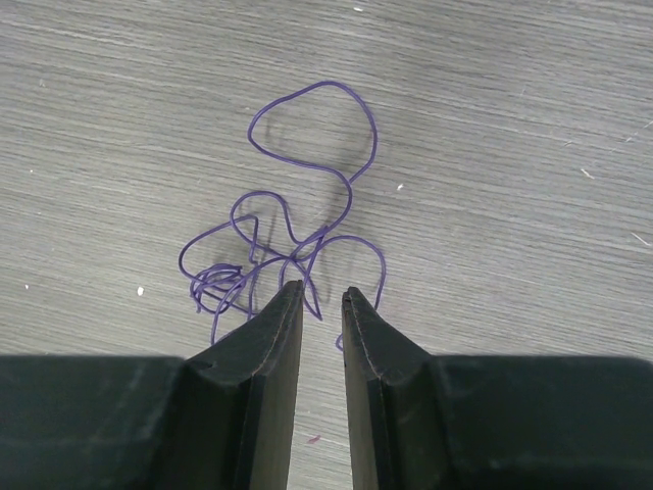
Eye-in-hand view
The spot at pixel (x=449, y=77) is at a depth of 7.9 inches.
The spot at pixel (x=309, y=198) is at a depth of 8.8 inches.
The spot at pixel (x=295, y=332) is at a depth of 4.8 inches.
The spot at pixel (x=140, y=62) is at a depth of 8.5 inches.
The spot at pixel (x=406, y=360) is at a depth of 3.1 inches.
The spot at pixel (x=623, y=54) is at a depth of 7.4 inches.
